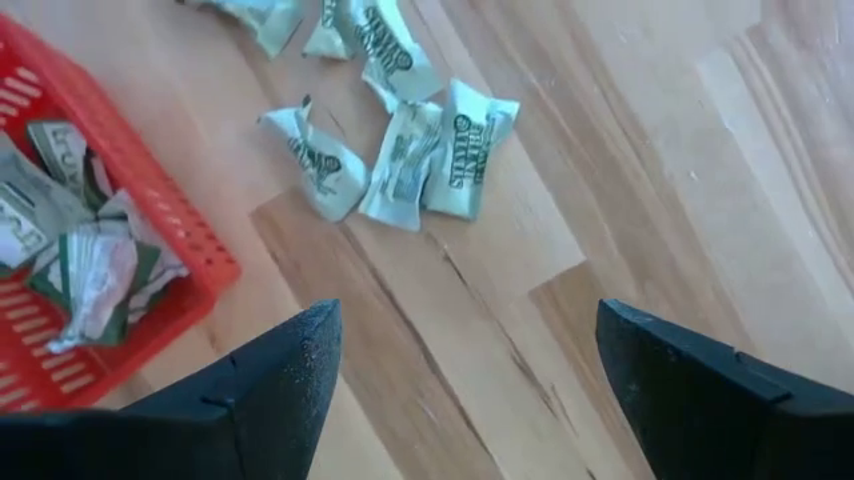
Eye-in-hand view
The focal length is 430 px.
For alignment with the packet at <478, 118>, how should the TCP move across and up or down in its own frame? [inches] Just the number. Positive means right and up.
(0.4, 1.5)
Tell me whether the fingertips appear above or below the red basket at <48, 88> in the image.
below
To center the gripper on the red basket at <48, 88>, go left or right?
left
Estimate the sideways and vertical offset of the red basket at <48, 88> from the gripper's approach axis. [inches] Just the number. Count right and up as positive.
(-5.9, 2.1)
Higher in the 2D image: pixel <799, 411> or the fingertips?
the fingertips
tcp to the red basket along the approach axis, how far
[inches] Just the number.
2.7
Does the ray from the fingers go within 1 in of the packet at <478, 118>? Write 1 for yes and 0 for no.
0
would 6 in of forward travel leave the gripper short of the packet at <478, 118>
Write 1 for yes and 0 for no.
0
